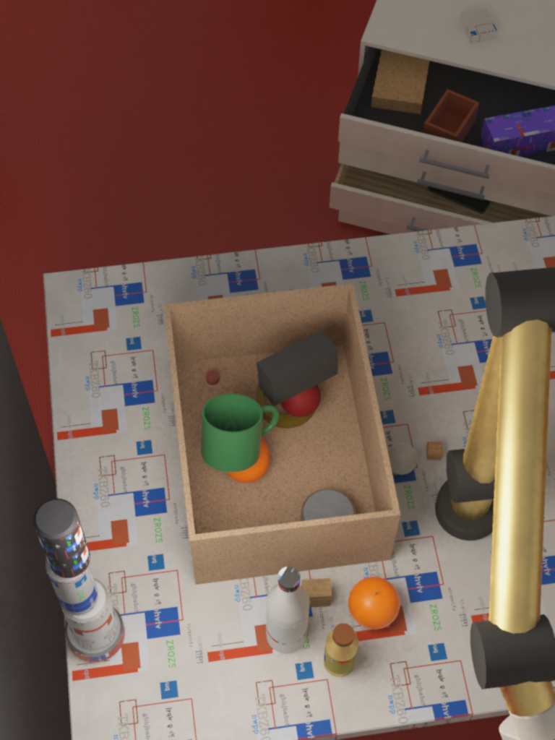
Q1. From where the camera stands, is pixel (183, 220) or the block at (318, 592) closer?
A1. The block at (318, 592)

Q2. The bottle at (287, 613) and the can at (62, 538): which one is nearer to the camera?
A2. The can

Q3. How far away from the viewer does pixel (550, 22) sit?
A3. ~297 centimeters

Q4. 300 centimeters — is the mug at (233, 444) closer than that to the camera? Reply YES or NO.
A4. YES

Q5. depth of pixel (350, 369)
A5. ~205 centimeters

